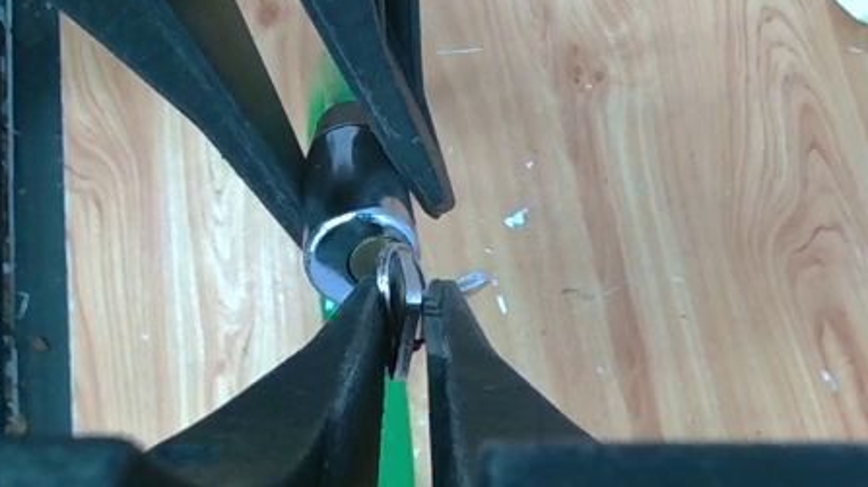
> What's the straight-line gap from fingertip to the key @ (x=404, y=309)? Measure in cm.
1.2 centimetres
